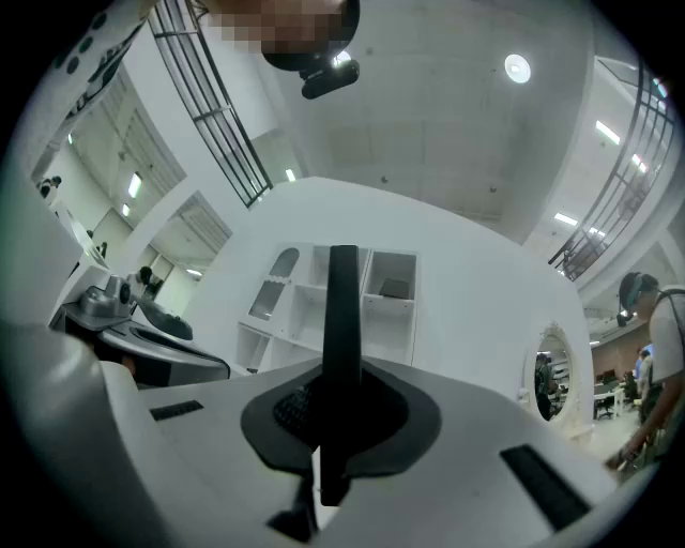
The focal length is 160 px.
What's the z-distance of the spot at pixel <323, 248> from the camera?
1177 mm
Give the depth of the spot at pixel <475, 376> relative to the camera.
719 mm
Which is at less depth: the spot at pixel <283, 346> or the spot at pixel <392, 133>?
the spot at pixel <283, 346>
